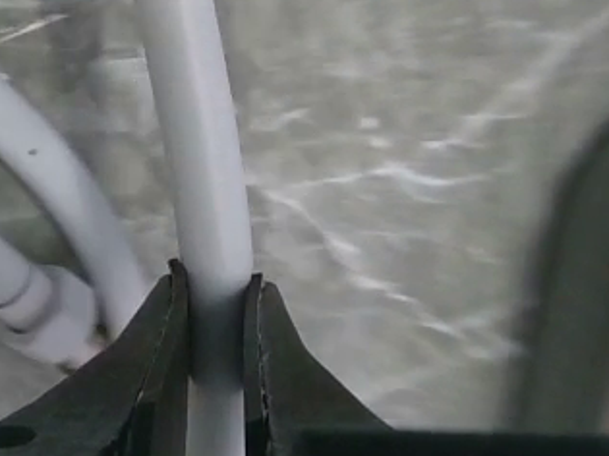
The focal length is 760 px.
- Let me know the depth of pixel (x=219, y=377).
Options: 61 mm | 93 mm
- 93 mm
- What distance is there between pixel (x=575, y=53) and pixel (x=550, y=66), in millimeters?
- 15 mm
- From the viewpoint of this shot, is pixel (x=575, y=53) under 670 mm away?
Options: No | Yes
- Yes
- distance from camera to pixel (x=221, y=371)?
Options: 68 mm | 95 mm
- 95 mm
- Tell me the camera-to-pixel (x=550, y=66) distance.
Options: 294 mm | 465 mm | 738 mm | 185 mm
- 294 mm
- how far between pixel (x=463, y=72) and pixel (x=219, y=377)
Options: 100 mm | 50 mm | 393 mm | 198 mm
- 198 mm
